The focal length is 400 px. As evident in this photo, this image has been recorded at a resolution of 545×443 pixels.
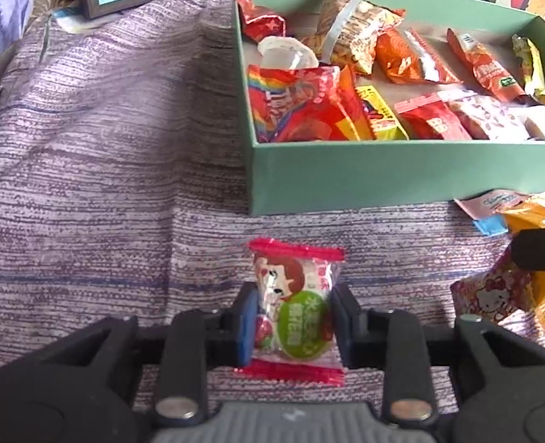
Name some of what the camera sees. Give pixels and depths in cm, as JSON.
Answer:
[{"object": "purple striped cloth", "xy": [100, 174], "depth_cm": 24.2}, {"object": "green box", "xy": [440, 174], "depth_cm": 22.6}, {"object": "small pink-edged candy packet", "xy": [295, 307], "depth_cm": 15.2}]

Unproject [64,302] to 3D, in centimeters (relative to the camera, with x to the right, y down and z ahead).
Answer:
(-11.3, 4.5, 19.3)

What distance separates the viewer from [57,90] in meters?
0.29

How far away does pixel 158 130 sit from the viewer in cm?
26.5

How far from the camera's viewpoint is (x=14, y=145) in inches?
10.02

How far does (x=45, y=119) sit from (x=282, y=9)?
244mm

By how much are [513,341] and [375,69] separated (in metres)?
0.30

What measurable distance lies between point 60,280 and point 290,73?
0.19 m

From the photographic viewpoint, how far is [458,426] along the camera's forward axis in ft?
0.17

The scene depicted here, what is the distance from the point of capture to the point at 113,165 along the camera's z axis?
0.810ft

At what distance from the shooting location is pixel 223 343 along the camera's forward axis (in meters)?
0.10

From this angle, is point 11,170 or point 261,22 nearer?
point 11,170

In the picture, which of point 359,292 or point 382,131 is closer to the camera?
point 359,292

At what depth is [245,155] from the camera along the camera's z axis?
0.24 m

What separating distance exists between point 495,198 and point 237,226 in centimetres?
17.2

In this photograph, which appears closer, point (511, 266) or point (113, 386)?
point (113, 386)

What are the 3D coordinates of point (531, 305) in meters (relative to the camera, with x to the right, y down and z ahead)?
(0.114, 0.039, 0.147)

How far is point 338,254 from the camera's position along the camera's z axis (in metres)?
0.17
